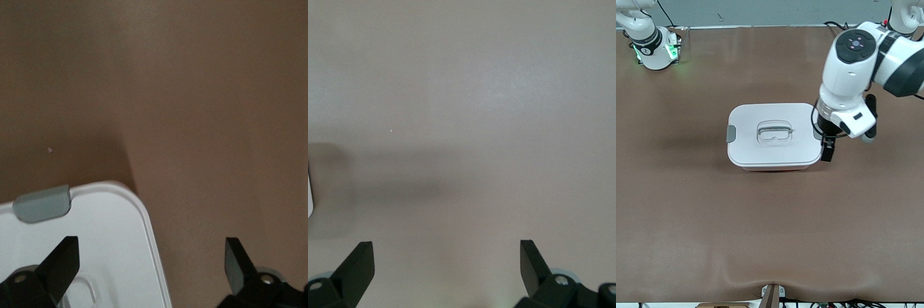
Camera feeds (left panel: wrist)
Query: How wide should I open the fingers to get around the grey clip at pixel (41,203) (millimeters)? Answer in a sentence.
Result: Side to side, the width of the grey clip at pixel (41,203) is about 35 millimeters.
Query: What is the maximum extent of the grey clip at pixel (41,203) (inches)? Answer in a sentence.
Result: End to end, the grey clip at pixel (41,203) spans about 2.6 inches.
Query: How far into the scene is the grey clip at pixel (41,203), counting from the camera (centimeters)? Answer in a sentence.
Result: The grey clip at pixel (41,203) appears at a camera distance of 28.6 centimeters.
